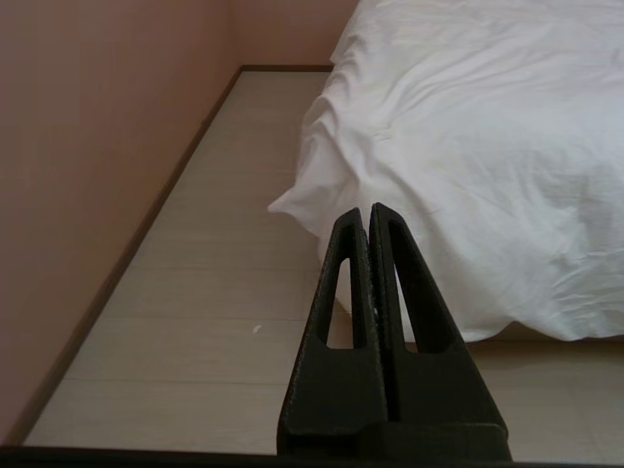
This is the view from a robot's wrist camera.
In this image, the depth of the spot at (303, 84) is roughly 2594 mm.
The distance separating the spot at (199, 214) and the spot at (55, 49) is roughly 678 mm.
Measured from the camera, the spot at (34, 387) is 950 mm away.
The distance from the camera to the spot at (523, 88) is 804 mm.
